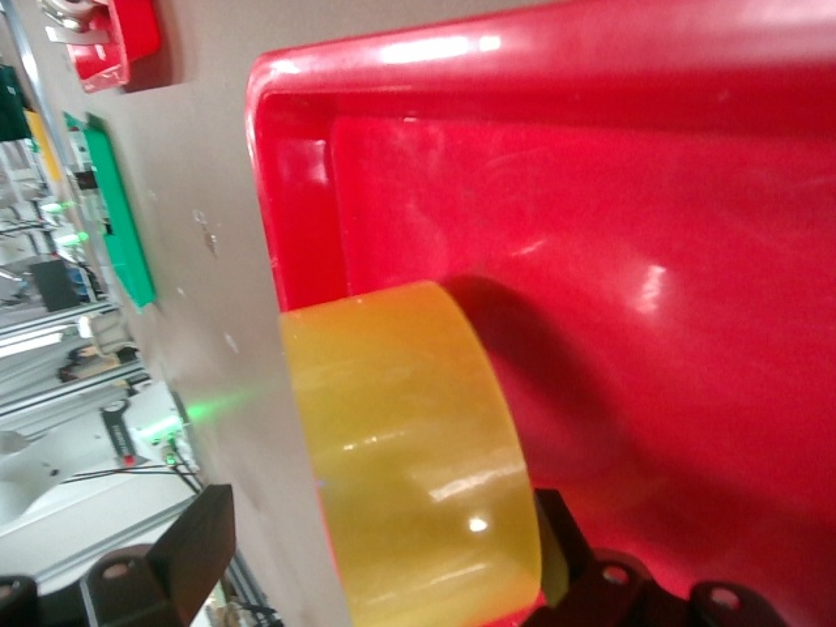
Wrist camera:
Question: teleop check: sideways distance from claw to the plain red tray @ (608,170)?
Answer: Right by 55mm.

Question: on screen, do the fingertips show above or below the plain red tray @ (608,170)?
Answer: Below.

